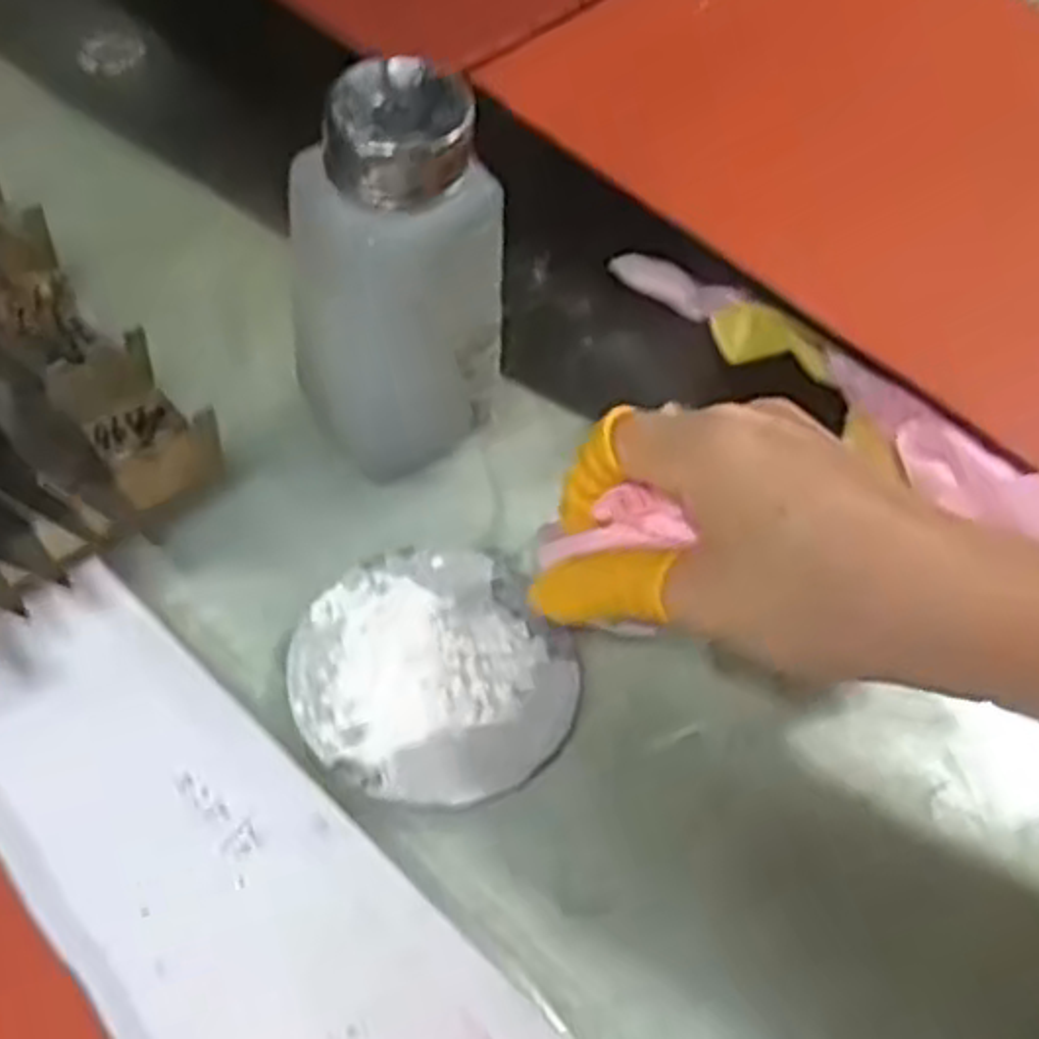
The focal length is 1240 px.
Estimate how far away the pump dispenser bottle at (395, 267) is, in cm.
37.4
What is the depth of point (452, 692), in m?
0.369
